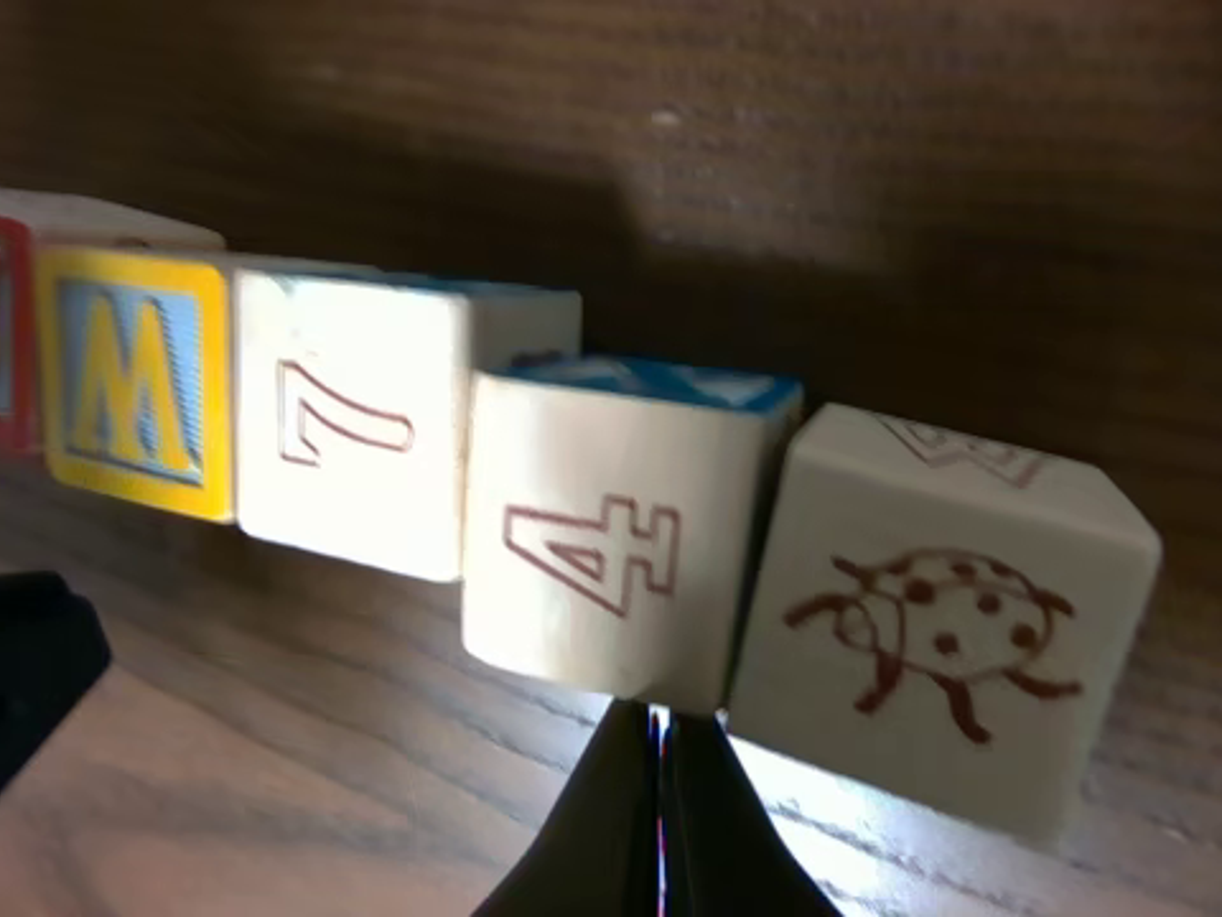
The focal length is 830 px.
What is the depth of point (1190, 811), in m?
0.095
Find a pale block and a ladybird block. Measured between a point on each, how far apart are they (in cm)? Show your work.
Pale block: at (627, 447), depth ≈ 7.5 cm
Ladybird block: at (961, 564), depth ≈ 6.8 cm
Difference in the image plane ≈ 2.9 cm
Depth difference = 7.5 - 6.8 = 0.7 cm
Distance = √(difference in the image plane² + depth difference²) = √(2.9² + 0.7²) = 3.0 cm
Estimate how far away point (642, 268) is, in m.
0.103
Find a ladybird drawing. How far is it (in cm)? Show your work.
Location: (943, 612)
Edges: (799, 601), (1033, 662)
Apparent size = √((1033 - 799)² + (662 - 601)²) = 242 px
Physical size ≈ 1.9 cm
Depth = focal length × physical size / apparent size = 830 × 1.9 / 242 = 6.5 cm
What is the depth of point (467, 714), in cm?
12.5
